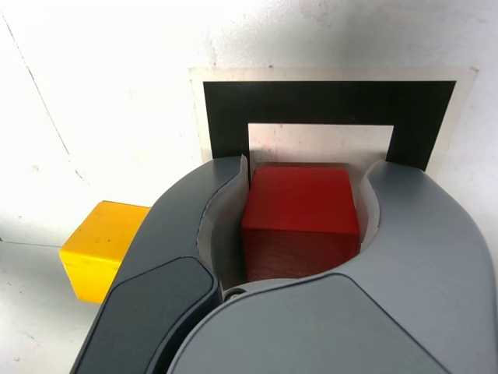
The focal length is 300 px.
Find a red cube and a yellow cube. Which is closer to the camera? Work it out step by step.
Red cube: pixel (301, 219), depth ≈ 10.9 cm
Yellow cube: pixel (102, 248), depth ≈ 14.7 cm
Compare the depths: 10.9 < 14.7
Answer: red cube
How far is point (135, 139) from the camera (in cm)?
14.7
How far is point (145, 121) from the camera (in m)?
0.141
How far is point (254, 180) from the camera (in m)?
0.128
